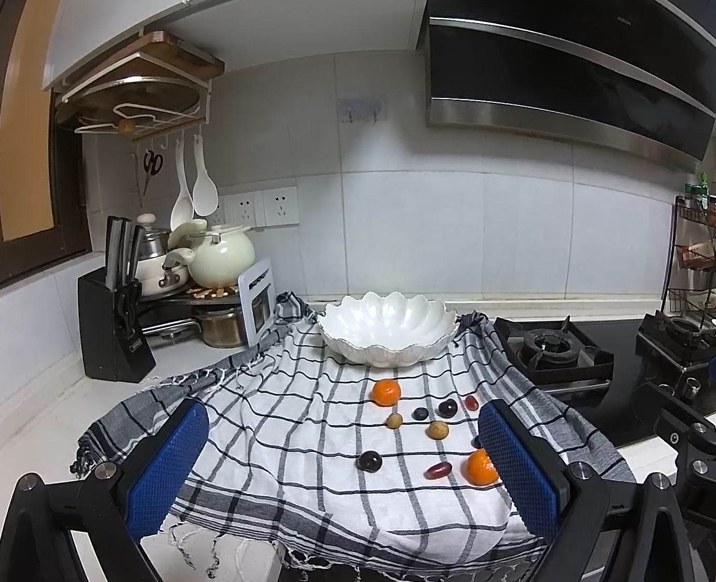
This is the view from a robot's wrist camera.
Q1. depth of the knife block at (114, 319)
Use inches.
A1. roughly 19.0 inches

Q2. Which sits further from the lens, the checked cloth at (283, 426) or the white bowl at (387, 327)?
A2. the white bowl

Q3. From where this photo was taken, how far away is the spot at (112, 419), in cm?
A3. roughly 40.2 centimetres

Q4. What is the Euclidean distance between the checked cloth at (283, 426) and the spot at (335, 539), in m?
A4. roughly 0.204 metres

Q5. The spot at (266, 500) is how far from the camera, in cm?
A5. roughly 29.6 centimetres

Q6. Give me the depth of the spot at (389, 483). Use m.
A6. roughly 0.336 metres

